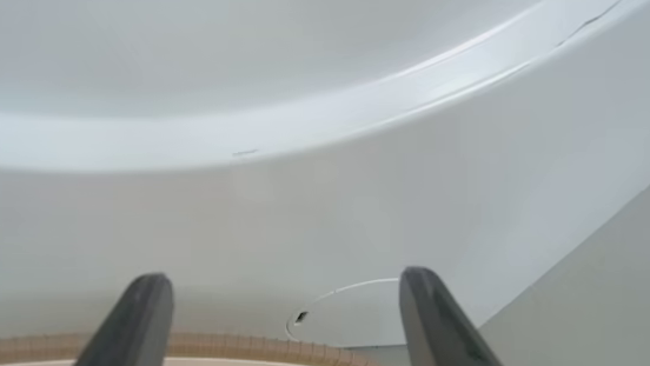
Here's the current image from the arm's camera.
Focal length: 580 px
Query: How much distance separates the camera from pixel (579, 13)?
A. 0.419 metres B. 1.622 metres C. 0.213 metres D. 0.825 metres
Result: C
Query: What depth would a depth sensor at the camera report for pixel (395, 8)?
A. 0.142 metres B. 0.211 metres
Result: B
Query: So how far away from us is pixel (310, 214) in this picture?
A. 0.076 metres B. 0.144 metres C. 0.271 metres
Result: C
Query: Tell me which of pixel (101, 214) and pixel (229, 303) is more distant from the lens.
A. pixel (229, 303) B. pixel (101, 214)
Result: A
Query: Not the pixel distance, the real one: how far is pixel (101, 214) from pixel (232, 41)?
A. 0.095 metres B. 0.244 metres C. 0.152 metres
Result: A
